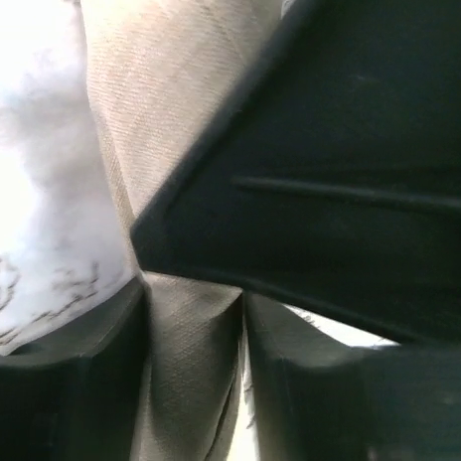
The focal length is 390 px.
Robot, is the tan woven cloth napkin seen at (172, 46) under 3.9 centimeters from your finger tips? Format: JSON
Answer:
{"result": false}
